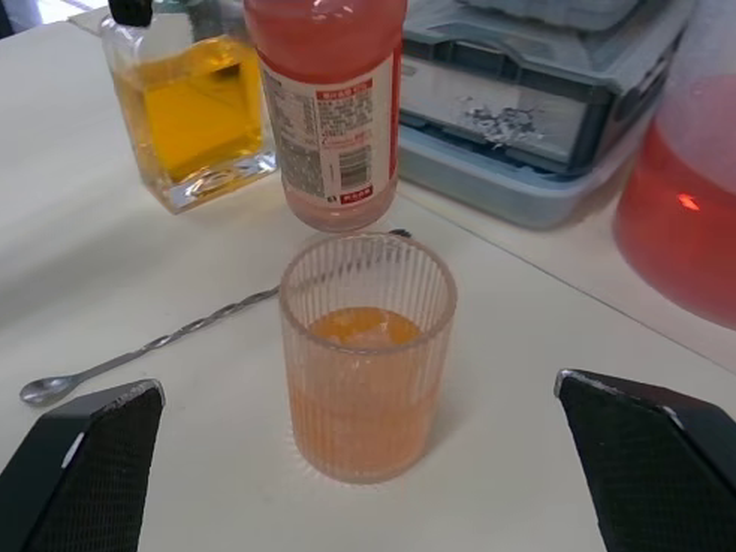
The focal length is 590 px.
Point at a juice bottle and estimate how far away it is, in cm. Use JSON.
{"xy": [326, 106], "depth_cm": 27.3}
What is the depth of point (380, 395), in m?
0.219
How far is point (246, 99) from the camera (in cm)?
38.8
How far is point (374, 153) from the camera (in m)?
0.302
